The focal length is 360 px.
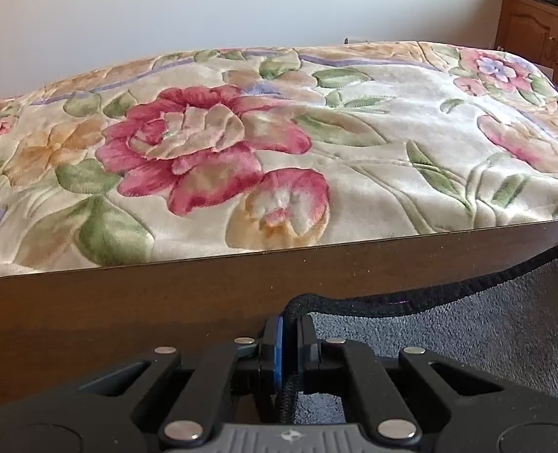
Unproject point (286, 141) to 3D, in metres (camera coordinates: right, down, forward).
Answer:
(0.008, -0.097, 0.404)

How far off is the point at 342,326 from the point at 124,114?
439 mm

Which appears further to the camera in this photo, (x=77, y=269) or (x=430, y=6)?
(x=430, y=6)

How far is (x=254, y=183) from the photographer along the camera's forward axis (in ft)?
1.138

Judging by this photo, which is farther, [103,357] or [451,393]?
[103,357]

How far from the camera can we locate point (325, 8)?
1.214 meters

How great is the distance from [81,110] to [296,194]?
39.3cm

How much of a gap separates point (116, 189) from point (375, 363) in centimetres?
32.7

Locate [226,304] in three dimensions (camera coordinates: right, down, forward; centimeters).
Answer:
(-3.3, 4.9, 22.4)

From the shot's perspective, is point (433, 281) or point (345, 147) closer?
point (433, 281)

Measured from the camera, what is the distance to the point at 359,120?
1.474ft

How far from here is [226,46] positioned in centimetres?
126.2

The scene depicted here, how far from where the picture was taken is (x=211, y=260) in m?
0.251

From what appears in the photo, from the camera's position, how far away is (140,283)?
0.236m

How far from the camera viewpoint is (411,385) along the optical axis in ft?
0.268

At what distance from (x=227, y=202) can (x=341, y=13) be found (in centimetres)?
124.9

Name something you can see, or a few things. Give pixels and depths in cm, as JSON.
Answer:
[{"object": "worktop", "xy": [119, 307], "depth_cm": 22.0}]

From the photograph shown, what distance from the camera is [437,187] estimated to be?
1.128ft
